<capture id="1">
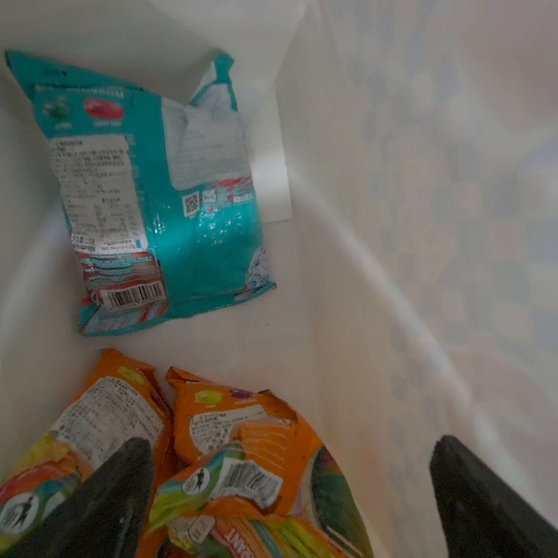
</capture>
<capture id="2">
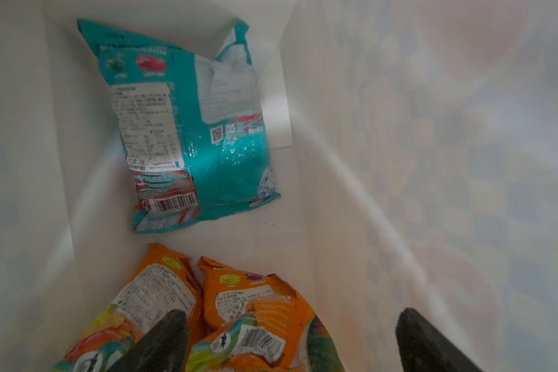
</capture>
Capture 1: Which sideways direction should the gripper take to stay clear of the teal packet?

right

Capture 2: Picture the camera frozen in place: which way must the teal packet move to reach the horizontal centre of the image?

right

